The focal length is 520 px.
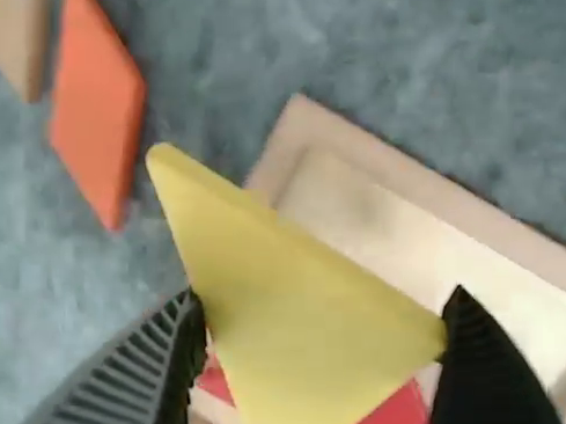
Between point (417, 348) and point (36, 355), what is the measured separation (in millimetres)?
140

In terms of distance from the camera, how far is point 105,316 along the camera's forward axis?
0.563ft

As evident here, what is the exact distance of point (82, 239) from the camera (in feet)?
0.54

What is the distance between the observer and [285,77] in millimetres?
144

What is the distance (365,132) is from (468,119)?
0.089 ft

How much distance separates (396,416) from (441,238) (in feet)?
0.19

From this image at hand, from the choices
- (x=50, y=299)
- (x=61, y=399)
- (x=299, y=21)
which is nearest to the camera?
(x=61, y=399)

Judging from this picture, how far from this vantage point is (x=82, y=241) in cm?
16.5

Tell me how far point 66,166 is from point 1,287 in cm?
5.1

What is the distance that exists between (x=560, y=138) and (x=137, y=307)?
13.4 centimetres

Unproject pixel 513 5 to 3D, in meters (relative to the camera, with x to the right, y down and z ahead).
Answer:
(0.057, -0.051, 0.133)

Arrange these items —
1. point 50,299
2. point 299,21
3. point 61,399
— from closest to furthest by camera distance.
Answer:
point 61,399, point 299,21, point 50,299

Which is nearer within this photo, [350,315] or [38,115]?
[350,315]

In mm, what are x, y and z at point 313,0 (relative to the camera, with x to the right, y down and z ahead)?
(8, -55, 138)

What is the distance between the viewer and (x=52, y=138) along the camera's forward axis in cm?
14.9

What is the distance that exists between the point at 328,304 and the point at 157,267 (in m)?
0.08

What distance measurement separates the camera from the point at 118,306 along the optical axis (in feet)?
0.56

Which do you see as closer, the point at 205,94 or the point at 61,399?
the point at 61,399

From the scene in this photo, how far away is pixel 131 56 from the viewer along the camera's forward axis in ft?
0.48

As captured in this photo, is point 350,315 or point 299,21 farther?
point 299,21

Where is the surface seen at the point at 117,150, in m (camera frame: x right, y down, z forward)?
(-0.047, -0.017, 0.147)

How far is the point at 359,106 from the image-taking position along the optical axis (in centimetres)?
14.4

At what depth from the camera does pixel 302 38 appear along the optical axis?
0.462 feet
